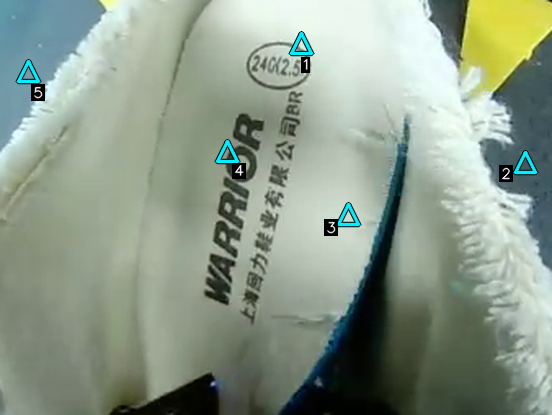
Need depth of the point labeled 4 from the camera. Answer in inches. That's 3 in.
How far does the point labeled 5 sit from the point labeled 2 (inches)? That's roughly 10 in.
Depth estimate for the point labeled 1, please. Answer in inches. 3 in from the camera.
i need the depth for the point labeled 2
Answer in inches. 3 in or so.
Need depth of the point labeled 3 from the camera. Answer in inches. It's 3 in away.
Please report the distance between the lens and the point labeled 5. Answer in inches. I'd say 6 in.
